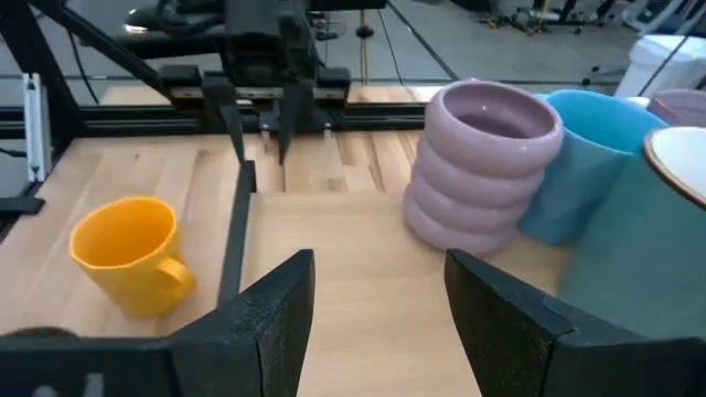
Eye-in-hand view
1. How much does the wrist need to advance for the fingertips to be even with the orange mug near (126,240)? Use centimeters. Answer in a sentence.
The approach depth from the fingertips to the orange mug near (126,240) is about 22.3 cm.
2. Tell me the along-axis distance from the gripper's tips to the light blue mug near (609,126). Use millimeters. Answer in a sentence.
For the fingertips to be even with the light blue mug near (609,126), the arm must advance 180 mm.
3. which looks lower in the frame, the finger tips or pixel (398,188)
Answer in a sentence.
In the frame, the finger tips appear lower than pixel (398,188).
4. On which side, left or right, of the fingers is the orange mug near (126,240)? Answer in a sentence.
Compared with the jaws, the orange mug near (126,240) is off to the left.
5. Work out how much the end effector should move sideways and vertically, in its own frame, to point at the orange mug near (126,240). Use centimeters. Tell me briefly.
It's 23.5 cm left and 10.8 cm down.
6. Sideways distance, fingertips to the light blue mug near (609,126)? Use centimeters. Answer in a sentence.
Compared with the fingertips, the light blue mug near (609,126) sits off to the side by 18.8 cm right.
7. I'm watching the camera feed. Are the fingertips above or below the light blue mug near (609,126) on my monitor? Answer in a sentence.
In the image, the fingertips are below the light blue mug near (609,126).
